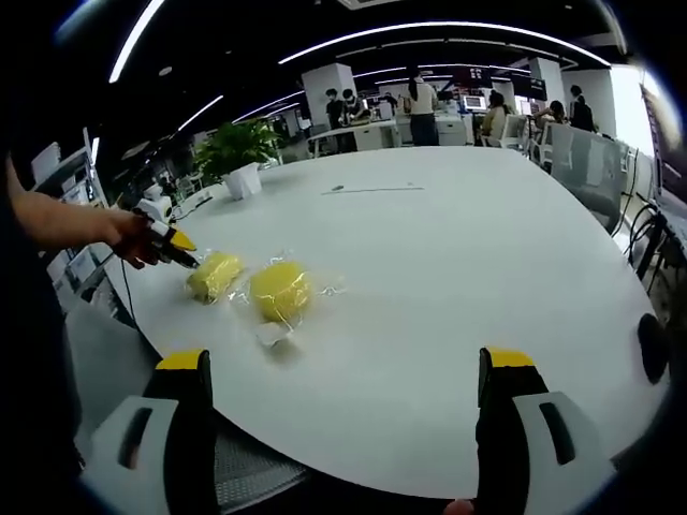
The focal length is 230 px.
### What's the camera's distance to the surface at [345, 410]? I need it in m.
The camera is 0.160 metres from the surface at [345, 410].

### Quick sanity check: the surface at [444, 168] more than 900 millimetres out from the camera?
No

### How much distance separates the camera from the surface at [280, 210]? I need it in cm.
Around 62.6 centimetres.

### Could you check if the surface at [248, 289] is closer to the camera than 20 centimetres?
No

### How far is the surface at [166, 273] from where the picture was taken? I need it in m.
Approximately 0.472 metres.

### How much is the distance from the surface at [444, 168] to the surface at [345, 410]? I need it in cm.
Looks like 75.2 centimetres.

